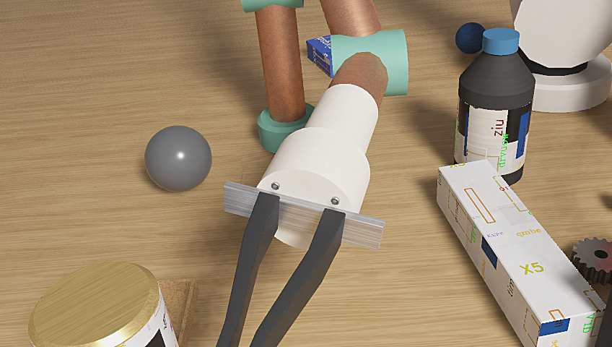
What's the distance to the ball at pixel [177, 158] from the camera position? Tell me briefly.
From the lens, the ball at pixel [177, 158] is about 542mm away.
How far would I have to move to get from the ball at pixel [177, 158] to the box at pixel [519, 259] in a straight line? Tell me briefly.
The 3D distance between the ball at pixel [177, 158] and the box at pixel [519, 259] comes to 314mm.
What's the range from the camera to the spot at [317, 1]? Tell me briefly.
The spot at [317, 1] appears at a camera distance of 1067mm.
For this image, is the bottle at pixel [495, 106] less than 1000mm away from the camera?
yes
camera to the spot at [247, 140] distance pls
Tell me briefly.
The depth of the spot at [247, 140] is 659mm.
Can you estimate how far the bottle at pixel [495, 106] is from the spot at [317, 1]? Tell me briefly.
The distance from the spot at [317, 1] to the bottle at pixel [495, 106] is 646mm.
